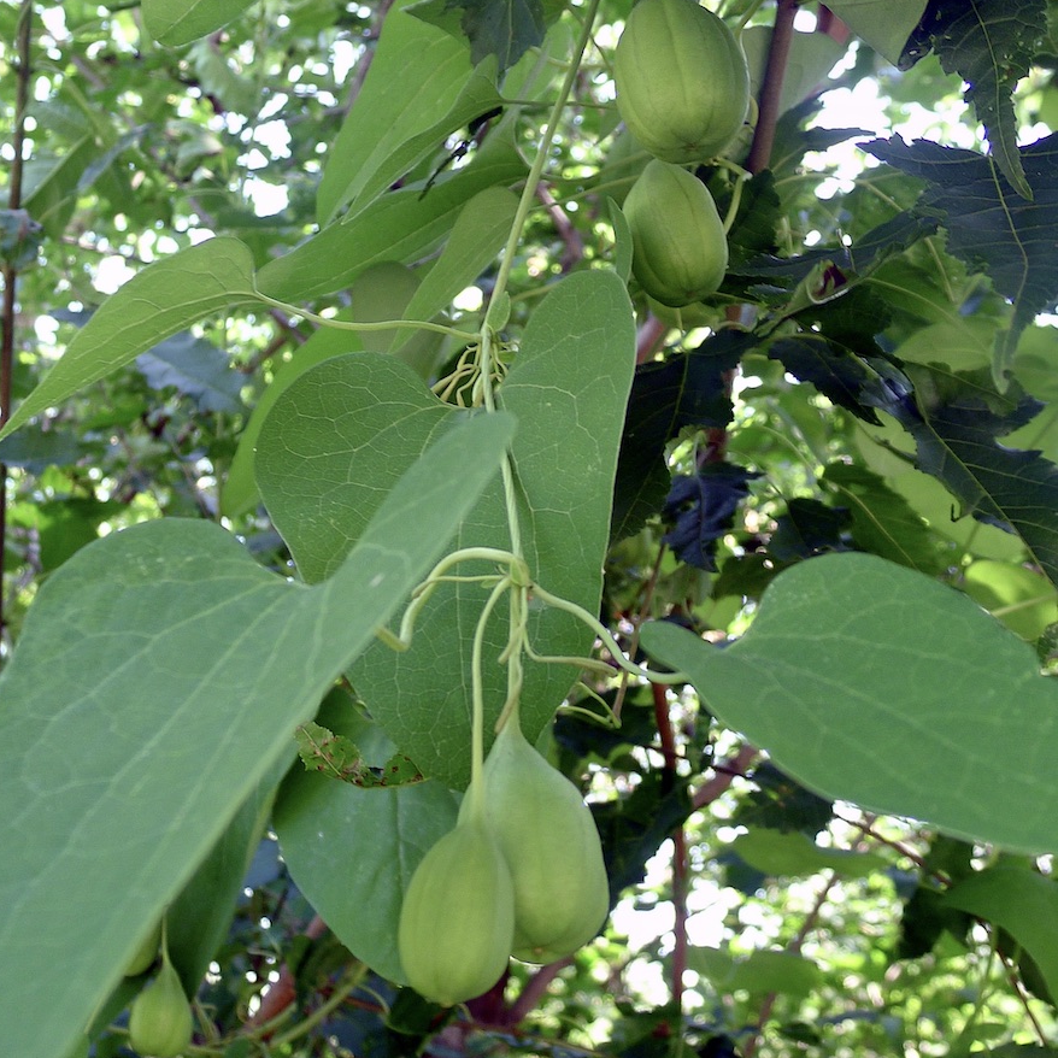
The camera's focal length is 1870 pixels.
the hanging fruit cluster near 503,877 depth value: 37.4 centimetres
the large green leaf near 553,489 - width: 8.3 centimetres
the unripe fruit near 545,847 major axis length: 5.1 centimetres
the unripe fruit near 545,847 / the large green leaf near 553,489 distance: 8.4 centimetres
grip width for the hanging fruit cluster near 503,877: 3.8 centimetres
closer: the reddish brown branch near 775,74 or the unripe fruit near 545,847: The unripe fruit
